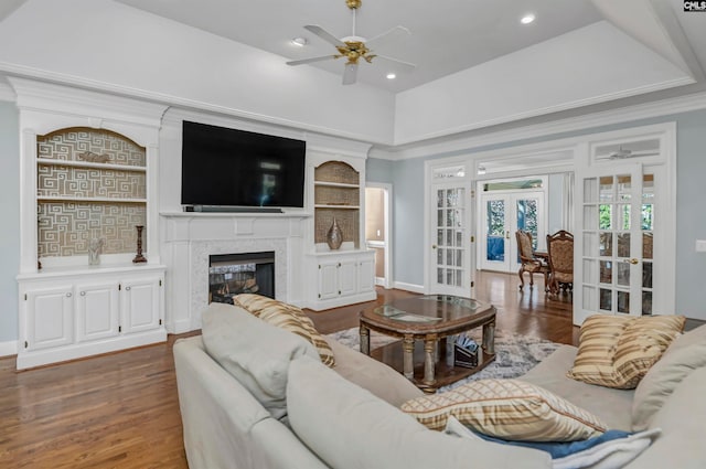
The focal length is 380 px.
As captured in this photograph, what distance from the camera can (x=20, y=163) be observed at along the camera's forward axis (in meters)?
3.64

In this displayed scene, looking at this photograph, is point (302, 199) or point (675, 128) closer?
point (675, 128)

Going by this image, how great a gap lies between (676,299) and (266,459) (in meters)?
4.97

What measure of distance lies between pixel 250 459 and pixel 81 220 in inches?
157

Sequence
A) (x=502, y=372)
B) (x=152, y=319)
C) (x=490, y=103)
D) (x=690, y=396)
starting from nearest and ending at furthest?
1. (x=690, y=396)
2. (x=502, y=372)
3. (x=152, y=319)
4. (x=490, y=103)

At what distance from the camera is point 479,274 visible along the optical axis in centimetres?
970

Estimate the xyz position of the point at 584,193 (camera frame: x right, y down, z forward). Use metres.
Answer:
(2.96, -0.52, 4.91)

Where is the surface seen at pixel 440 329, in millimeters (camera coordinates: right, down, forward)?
(666, 720, 2908)

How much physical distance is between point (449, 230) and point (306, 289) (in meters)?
2.63

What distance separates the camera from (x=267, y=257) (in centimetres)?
536

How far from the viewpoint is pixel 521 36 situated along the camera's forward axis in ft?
14.1

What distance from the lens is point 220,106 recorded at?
4.54 metres

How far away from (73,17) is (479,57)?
4.38m

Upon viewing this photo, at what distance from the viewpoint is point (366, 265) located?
20.7ft

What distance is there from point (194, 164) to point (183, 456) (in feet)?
10.8

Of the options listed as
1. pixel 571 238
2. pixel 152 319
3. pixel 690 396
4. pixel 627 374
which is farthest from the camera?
pixel 571 238

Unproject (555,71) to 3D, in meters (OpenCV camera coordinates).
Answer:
(2.34, -1.89, 4.44)

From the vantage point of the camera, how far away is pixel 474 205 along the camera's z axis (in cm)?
618

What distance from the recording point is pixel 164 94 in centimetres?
412

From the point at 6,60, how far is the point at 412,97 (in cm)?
478

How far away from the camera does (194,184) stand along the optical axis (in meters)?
4.56

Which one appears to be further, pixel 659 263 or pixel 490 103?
pixel 490 103

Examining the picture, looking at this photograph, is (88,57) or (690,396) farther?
(88,57)
